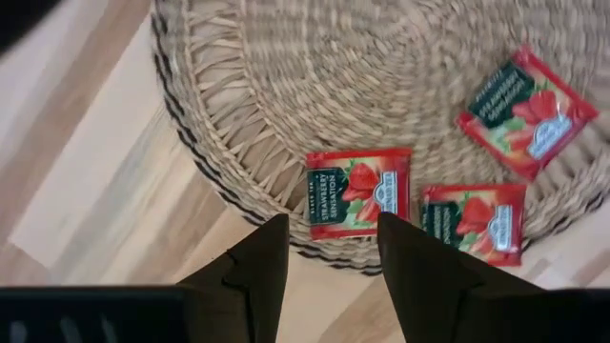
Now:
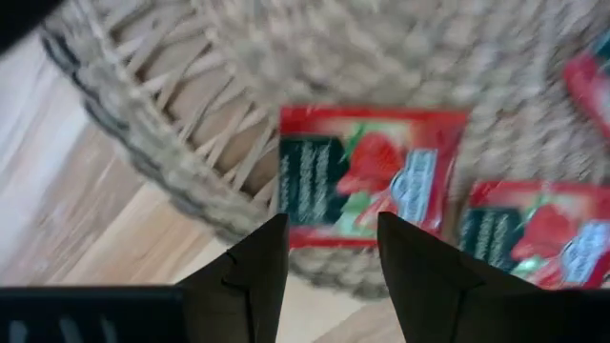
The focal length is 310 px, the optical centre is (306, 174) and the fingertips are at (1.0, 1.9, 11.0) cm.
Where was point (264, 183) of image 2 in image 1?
[298, 201]
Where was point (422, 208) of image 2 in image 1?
[395, 206]
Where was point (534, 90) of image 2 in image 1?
[445, 133]
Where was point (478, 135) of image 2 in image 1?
[420, 161]
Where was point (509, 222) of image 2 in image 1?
[451, 211]
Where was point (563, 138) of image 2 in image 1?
[471, 158]
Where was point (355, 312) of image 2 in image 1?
[368, 286]
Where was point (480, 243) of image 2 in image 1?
[436, 226]
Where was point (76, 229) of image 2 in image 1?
[182, 242]
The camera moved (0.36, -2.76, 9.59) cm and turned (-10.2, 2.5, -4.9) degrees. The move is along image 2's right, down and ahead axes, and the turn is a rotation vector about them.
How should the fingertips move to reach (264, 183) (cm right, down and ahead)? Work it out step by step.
In image 1: (298, 201)
Lens distortion: small
With the camera's turn undone = (298, 201) rotated by (10.2, -2.5, 4.9) degrees = (284, 144)
Shift in y = 144 - 183 = -39 px
Pixels from centre = 144 - 174 = -30 px
Depth = (focal length * move down - pixels from centre * move ahead) / shift = (310 * (-2.76) - (-30) * 9.59) / (-39) = (-855.6 - (-287.7)) / (-39) = -567.9 / (-39) = 14.6 cm
Right of the camera = (x - centre x) * depth / focal length = (264 - 306) * 14.6 / 310 = -2.0 cm
Down from the camera = (y - centre y) * depth / focal length = (183 - 174) * 14.6 / 310 = 0.4 cm
Offset = (right, down, depth) - fingertips = (-2.0, 0.4, 14.6) - (1.0, 1.9, 11.0) = (-3.0, -1.5, 3.6) cm
Between the fingers? no
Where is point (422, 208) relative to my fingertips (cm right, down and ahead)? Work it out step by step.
In image 1: (395, 206)
Lens distortion: small
With the camera's turn undone = (395, 206) rotated by (10.2, -2.5, 4.9) degrees = (379, 157)
Shift in y = 157 - 208 = -51 px
Pixels from centre = 157 - 174 = -17 px
Depth = (focal length * move down - pixels from centre * move ahead) / shift = (310 * (-2.76) - (-17) * 9.59) / (-51) = (-855.6 - (-163.03)) / (-51) = -692.57 / (-51) = 13.6 cm
Right of the camera = (x - centre x) * depth / focal length = (422 - 306) * 13.6 / 310 = 5.1 cm
Down from the camera = (y - centre y) * depth / focal length = (208 - 174) * 13.6 / 310 = 1.5 cm
Offset = (right, down, depth) - fingertips = (5.1, 1.5, 13.6) - (1.0, 1.9, 11.0) = (4.1, -0.4, 2.6) cm
Between the fingers? no
